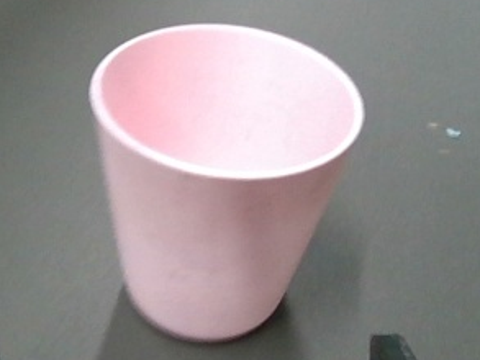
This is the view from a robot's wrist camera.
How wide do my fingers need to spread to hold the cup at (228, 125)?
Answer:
6.9 cm or so.
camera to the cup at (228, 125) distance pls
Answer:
21.9 cm or so.
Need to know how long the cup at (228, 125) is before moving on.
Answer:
around 9.7 cm
